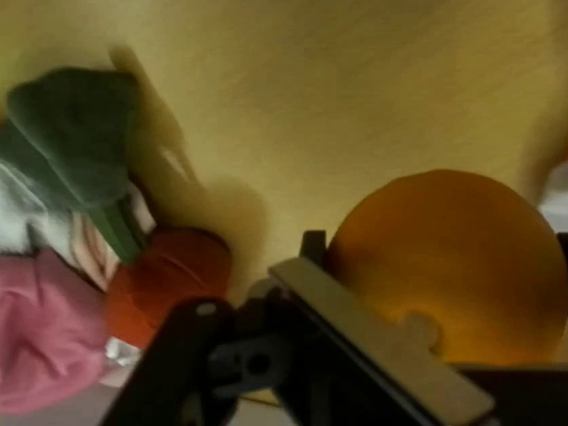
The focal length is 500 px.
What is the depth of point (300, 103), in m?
0.285
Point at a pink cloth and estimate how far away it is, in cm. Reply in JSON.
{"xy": [9, 313], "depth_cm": 30.9}
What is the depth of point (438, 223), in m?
0.133
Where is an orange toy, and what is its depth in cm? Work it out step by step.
Location: (445, 252)
Edge pixels: (367, 196), (562, 334)
Apparent span = sqrt((562 - 367)^2 + (334 - 196)^2) = 239 px
Actual span: about 6.4 cm
Depth = focal length * actual span / apparent span = 500 * 6.4 / 239 = 13.4 cm
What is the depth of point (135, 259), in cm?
31.4
